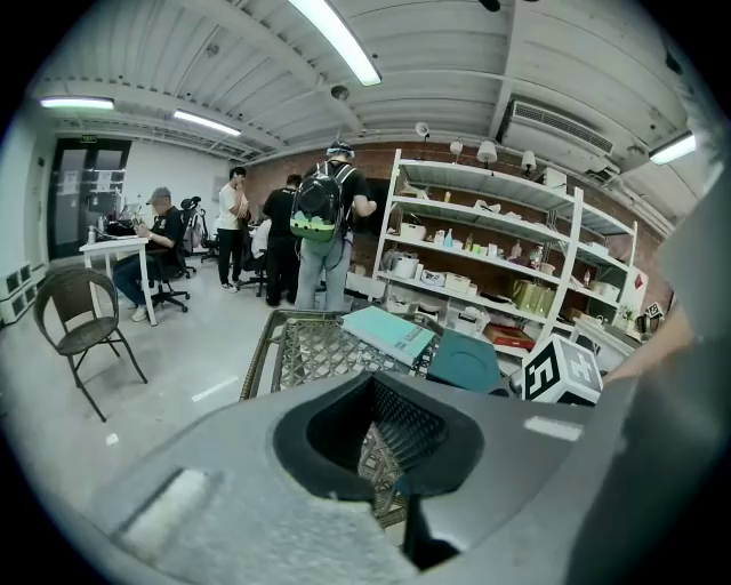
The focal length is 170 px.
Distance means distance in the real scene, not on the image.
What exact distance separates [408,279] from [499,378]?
1.52 m

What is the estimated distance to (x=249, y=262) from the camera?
1.94 m

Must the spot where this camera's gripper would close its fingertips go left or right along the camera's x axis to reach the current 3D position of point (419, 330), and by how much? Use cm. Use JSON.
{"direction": "right", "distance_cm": 15.5}

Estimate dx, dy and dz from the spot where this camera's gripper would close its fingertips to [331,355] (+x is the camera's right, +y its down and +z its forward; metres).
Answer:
(-0.095, 0.111, 0.292)

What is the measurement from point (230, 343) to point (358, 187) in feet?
5.21

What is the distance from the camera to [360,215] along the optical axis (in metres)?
1.22

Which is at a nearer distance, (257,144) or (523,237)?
(523,237)

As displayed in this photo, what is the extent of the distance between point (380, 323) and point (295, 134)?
3959mm

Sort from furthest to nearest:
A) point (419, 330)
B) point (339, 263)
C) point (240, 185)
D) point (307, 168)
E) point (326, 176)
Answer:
point (307, 168), point (240, 185), point (339, 263), point (326, 176), point (419, 330)

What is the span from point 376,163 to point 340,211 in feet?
5.92

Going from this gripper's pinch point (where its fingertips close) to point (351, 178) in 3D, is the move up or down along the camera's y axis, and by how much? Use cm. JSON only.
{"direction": "up", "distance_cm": 83.6}

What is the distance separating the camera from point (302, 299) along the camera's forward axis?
137.9cm

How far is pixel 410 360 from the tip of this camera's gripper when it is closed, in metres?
0.32

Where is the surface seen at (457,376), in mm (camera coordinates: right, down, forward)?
(169, 166, 284)

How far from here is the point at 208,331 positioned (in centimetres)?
117.6

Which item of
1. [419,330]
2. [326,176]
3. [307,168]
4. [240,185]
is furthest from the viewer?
[307,168]

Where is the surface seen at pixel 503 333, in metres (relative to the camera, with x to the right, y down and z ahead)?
(1.493, 0.491, 1.588)

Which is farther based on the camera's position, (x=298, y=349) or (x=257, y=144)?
(x=257, y=144)

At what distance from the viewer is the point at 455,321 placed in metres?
1.57

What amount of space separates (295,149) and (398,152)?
2.36 m

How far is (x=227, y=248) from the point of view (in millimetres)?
1755

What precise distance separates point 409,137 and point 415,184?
0.72m

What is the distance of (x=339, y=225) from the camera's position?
1155 mm

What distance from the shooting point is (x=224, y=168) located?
304.0 centimetres

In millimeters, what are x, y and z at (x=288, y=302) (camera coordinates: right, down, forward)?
(-996, 171, 2055)

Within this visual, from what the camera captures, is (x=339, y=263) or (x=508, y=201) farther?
(x=508, y=201)

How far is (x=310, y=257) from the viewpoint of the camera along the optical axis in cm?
127.6
